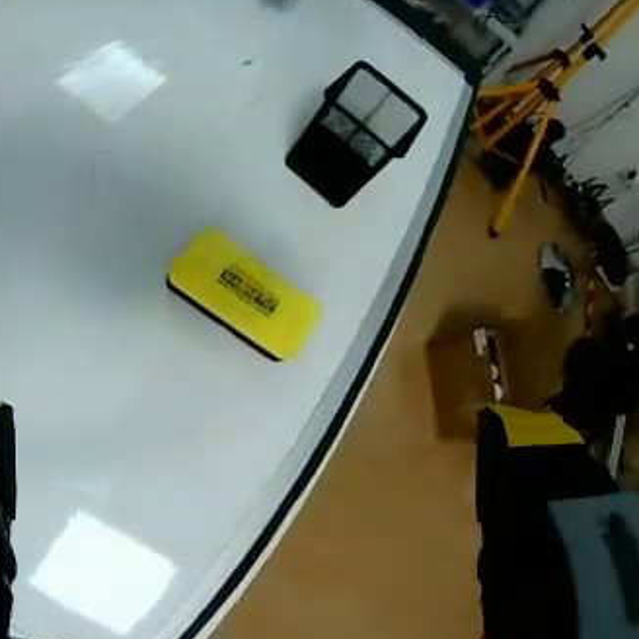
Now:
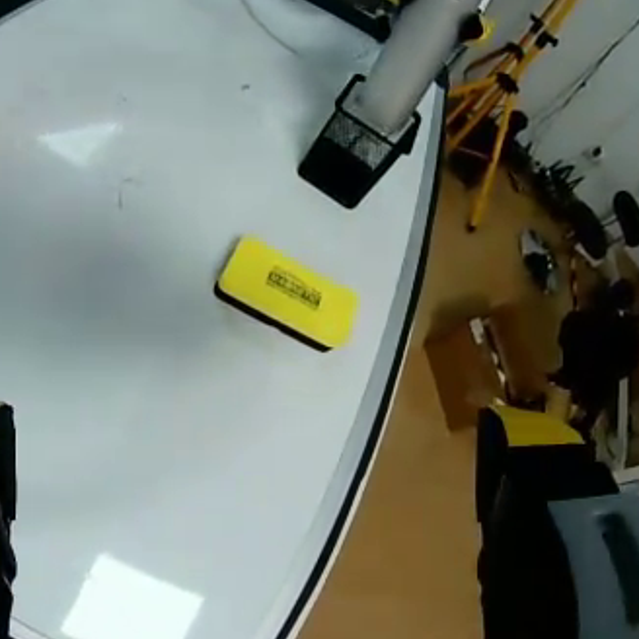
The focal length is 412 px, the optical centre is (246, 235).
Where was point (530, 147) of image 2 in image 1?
[565, 158]
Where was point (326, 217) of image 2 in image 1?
[307, 213]
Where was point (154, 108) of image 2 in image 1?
[146, 79]
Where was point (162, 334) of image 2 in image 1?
[109, 317]
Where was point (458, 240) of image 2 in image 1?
[478, 244]
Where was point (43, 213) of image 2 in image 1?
[14, 181]
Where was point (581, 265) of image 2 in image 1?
[599, 288]
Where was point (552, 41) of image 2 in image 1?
[599, 54]
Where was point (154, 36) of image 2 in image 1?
[162, 2]
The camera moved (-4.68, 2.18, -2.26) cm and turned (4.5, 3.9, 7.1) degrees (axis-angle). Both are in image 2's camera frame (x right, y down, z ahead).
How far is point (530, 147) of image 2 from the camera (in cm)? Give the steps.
Same point in image 1: (565, 158)
Lens distortion: too large to triangulate
Depth by eye ≈ 223.9 cm
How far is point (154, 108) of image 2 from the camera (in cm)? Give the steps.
Same point in image 1: (146, 79)
Lens distortion: too large to triangulate
Depth by eye ≈ 40.5 cm
